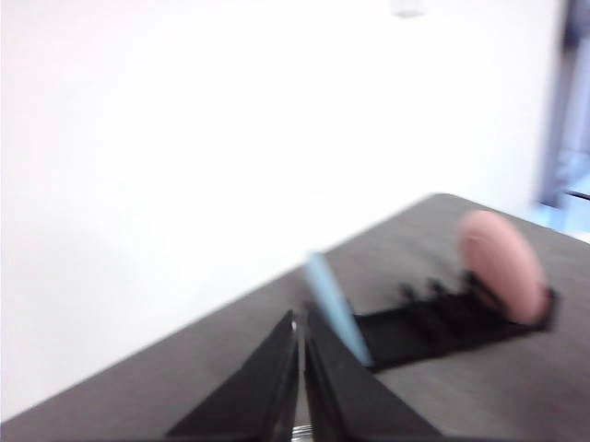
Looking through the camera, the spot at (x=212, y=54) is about sixty-seven centimetres away.
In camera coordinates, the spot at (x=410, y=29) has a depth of ninety-one centimetres.
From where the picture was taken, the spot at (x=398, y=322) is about seventy-eight centimetres away.
